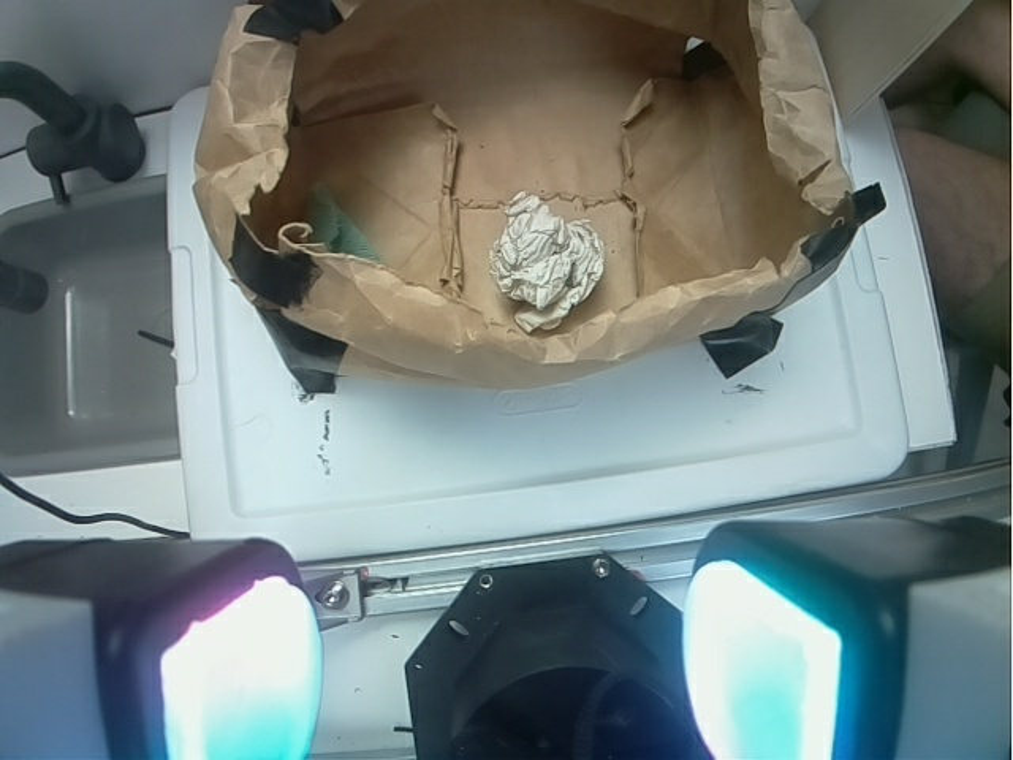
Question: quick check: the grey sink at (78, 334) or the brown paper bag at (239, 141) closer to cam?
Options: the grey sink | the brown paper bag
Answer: the brown paper bag

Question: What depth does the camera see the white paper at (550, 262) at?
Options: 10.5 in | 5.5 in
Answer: 10.5 in

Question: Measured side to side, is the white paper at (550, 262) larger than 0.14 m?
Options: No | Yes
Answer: No

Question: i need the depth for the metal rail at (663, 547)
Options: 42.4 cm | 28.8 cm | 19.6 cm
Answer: 28.8 cm

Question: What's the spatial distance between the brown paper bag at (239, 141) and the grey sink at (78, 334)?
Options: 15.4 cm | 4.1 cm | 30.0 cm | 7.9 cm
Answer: 30.0 cm

